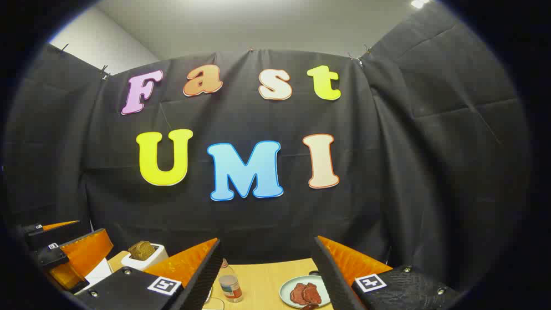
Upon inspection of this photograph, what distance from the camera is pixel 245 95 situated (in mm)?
954

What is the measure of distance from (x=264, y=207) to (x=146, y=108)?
2.988 feet

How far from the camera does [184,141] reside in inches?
32.85

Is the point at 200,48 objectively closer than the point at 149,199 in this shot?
No

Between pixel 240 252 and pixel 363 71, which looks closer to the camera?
pixel 240 252

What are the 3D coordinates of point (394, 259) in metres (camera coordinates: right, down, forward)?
(0.681, 0.639, 0.659)

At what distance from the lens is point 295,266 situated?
642mm

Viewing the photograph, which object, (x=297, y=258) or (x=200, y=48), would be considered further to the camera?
(x=200, y=48)

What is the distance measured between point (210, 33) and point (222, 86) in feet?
5.030

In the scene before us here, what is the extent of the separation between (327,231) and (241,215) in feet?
1.511

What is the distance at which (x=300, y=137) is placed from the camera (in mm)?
950

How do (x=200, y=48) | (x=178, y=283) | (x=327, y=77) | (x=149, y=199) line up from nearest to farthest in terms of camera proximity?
(x=178, y=283) → (x=149, y=199) → (x=327, y=77) → (x=200, y=48)

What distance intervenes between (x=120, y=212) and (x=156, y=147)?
480 mm

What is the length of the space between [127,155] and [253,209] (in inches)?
30.20

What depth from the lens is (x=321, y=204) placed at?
2.866 ft

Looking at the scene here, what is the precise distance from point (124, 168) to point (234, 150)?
63.7 cm

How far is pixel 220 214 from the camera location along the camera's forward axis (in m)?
0.808

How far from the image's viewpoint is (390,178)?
0.841 metres

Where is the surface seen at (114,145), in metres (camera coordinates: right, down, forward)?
(-0.889, -0.078, 0.693)

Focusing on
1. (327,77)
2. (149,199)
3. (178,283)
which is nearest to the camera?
(178,283)

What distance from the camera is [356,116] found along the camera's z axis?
3.325ft

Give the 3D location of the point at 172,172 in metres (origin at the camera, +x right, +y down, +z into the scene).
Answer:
(-0.515, 0.096, 0.794)

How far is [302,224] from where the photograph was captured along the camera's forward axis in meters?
0.844
